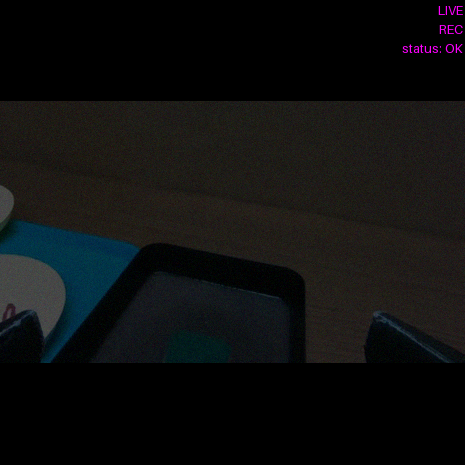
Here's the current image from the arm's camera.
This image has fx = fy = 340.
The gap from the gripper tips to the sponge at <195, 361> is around 20cm.
